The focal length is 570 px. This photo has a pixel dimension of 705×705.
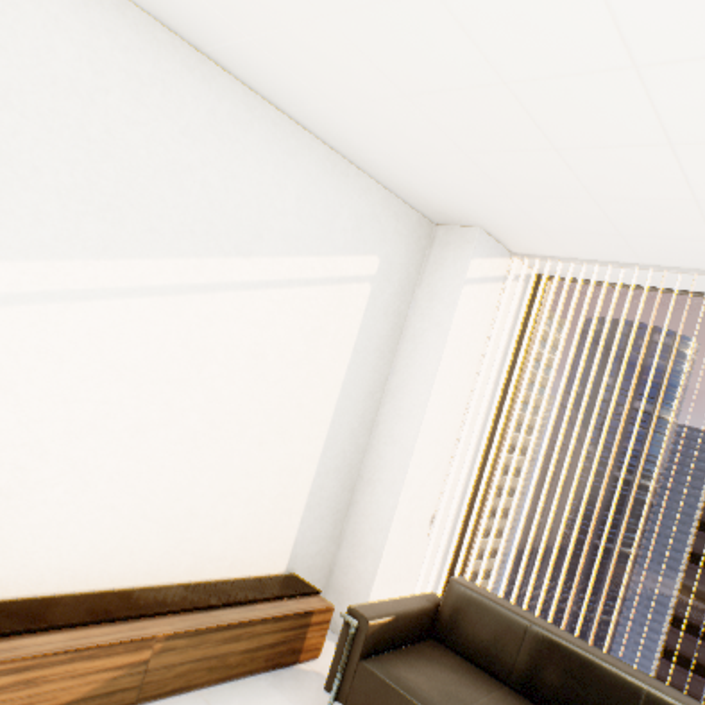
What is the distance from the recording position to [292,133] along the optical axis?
3249 mm

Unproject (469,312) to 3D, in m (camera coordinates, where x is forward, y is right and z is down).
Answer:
(4.06, 0.86, -0.29)

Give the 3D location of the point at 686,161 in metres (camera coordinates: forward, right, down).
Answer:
(2.27, 1.38, -0.79)

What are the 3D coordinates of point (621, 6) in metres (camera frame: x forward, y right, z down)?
(1.62, 0.78, -1.00)

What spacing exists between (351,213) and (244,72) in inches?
41.5

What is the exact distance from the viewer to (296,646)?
133 inches

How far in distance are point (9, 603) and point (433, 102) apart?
2.87m

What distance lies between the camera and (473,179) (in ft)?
10.5

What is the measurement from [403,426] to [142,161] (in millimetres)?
2288

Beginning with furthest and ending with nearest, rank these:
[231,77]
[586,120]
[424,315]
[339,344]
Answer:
[424,315]
[339,344]
[231,77]
[586,120]

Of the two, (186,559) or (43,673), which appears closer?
(43,673)

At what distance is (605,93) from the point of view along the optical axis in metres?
2.03

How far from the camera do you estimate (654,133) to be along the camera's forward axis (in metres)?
2.16

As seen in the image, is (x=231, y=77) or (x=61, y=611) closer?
(x=61, y=611)

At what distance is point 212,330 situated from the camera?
3.13 m

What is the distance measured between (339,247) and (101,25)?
5.31ft

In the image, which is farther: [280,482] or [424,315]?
[424,315]

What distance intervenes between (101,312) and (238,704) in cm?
205

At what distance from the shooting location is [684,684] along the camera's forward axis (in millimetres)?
47651

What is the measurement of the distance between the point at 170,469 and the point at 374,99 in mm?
2119

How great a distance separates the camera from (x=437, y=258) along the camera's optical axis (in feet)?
13.6

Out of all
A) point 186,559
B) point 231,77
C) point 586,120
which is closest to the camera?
point 586,120

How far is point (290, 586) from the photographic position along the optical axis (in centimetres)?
363
